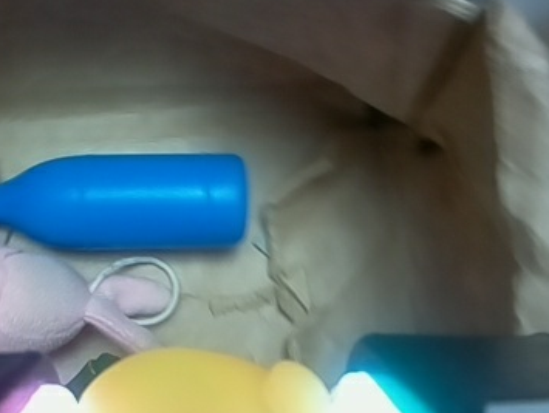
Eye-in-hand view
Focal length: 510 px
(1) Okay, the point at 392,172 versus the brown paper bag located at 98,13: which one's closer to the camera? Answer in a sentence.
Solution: Looking at the point at 392,172 and the brown paper bag located at 98,13, what sits nearer the lens is the brown paper bag located at 98,13.
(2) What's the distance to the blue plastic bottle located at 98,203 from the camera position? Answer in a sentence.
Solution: Looking through the camera, the blue plastic bottle located at 98,203 is about 16.3 centimeters away.
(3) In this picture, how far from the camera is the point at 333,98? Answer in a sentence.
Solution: The point at 333,98 lies at roughly 20.9 centimeters from the camera.
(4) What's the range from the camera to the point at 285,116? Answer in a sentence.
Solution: The estimated depth of the point at 285,116 from the camera is 20.7 centimeters.
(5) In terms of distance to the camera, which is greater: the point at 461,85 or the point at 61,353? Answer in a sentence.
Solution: In terms of distance to the camera, between the point at 461,85 and the point at 61,353 the larger belongs to the point at 61,353.
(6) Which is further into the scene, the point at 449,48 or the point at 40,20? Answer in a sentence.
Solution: Ranking the point at 449,48 and the point at 40,20 by depth, the farther comes out as the point at 40,20.
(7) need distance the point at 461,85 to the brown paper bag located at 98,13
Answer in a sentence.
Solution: Going straight from the point at 461,85 to the brown paper bag located at 98,13 covers 11.9 centimeters.
